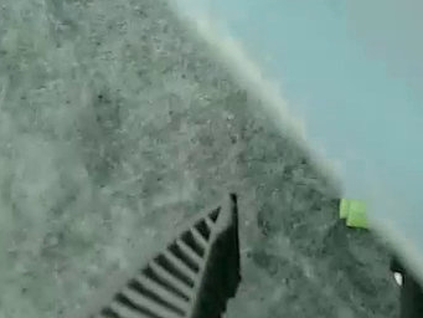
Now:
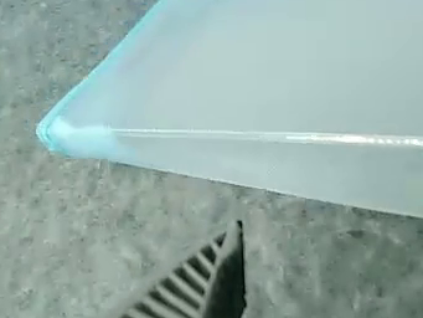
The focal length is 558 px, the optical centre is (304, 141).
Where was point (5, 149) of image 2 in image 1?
out of view
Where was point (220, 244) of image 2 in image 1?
on the gripper
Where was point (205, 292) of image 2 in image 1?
on the gripper
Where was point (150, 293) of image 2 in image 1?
on the gripper
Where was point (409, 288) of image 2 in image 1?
out of view
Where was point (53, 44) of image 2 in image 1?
out of view
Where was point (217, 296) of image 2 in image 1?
on the gripper
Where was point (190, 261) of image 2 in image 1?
on the gripper
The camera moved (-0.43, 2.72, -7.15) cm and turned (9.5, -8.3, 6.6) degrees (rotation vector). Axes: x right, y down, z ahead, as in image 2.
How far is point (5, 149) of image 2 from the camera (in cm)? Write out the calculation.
In image 1: out of view, so can't triangulate
Estimated depth: about 28.3 cm
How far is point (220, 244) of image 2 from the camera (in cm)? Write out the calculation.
In image 1: it moves with the camera, so can't triangulate
Estimated depth: about 11.7 cm
